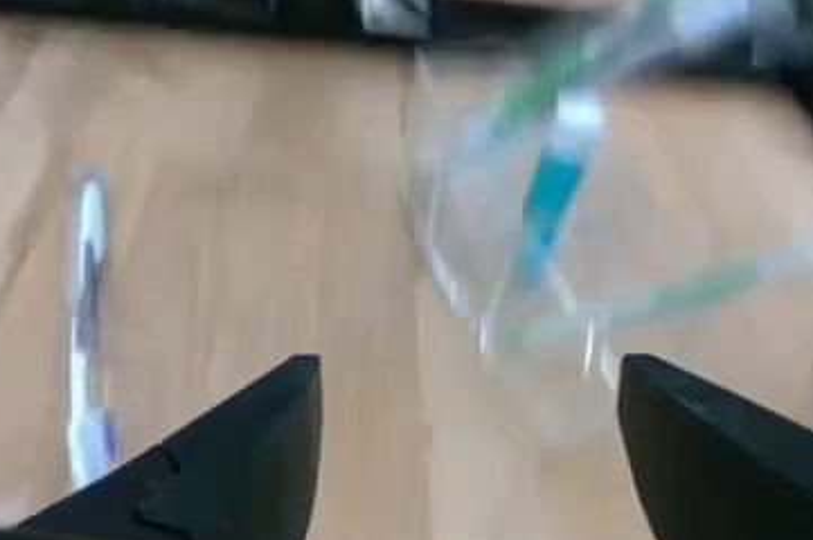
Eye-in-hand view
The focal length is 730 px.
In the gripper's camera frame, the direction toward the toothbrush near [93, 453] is down.
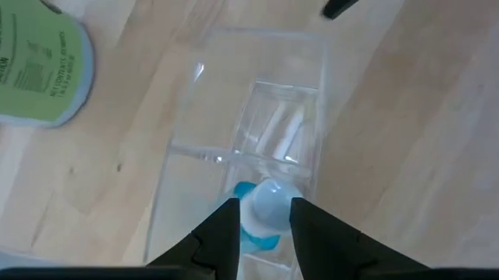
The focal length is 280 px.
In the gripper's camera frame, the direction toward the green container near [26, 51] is up.
